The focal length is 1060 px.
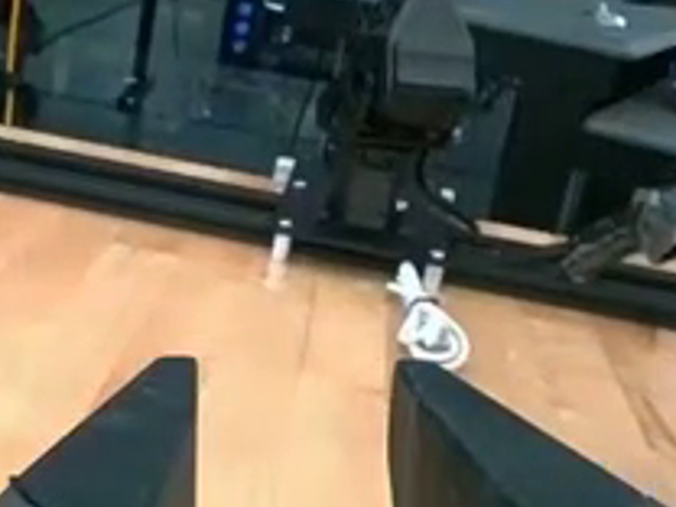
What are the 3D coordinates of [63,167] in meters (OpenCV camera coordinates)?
(-0.214, -0.067, 0.795)

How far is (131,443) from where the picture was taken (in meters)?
0.082

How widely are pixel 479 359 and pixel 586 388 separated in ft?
0.206

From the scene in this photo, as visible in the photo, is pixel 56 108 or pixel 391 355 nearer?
pixel 391 355

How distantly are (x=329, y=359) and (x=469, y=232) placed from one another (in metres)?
0.210

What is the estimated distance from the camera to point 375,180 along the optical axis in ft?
2.460

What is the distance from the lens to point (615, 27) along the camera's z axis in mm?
1267

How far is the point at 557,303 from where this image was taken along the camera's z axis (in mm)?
763

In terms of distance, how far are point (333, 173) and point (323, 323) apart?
15.2 centimetres

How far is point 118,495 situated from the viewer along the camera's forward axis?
73 mm

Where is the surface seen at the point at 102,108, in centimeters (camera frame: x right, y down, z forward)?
(-78.9, -48.1, 341.7)

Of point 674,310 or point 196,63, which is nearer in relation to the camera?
point 674,310

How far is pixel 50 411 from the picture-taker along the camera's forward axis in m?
0.484

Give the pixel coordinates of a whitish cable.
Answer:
[427, 320]

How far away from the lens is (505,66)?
1.161m

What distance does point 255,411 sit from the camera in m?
0.531

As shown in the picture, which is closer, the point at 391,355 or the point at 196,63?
the point at 391,355

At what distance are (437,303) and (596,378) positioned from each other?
0.110 meters
